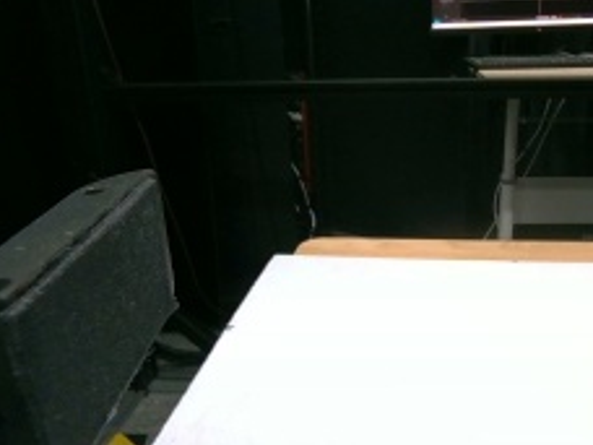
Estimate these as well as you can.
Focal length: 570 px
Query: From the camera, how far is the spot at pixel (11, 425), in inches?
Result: roughly 2.8 inches
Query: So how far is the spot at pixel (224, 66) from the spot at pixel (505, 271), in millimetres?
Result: roughly 1292 millimetres
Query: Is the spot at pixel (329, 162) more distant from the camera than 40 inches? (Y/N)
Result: Y
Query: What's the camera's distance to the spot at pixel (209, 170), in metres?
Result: roughly 1.574 metres
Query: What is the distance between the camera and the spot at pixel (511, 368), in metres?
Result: roughly 0.308 metres
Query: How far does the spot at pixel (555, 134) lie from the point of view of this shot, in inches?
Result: roughly 80.7 inches
